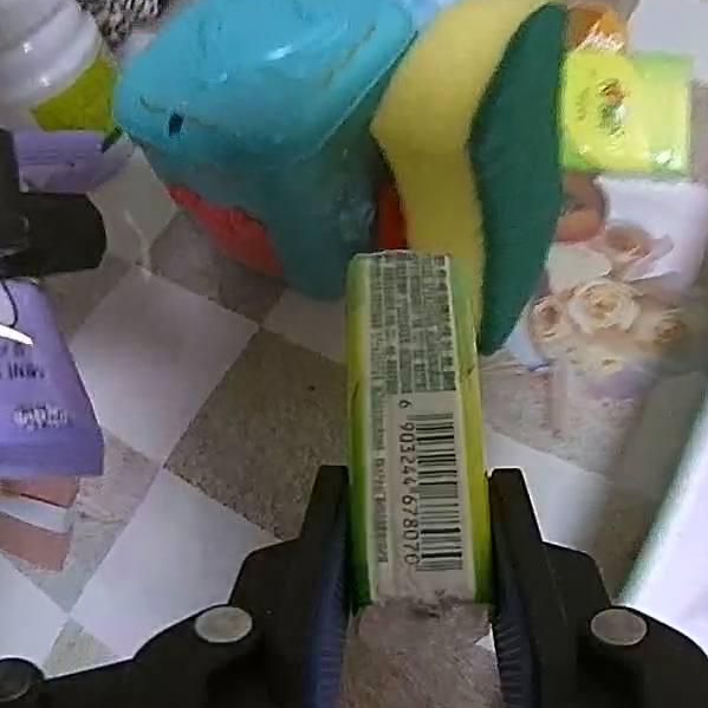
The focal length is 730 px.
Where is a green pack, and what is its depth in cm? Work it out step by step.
Pixel: (413, 409)
Edge pixels: (347, 431), (480, 425)
Span in the image = √((480 − 347)² + (431 − 425)²) = 133 px
Physical span ≈ 2.0 cm
Depth = focal length × physical span / span in the image = 730 × 2.0 / 133 = 11.0 cm
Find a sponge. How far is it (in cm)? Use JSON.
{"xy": [480, 162], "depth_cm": 16.8}
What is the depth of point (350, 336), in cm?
11.9
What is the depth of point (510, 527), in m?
0.10
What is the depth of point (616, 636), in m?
0.07
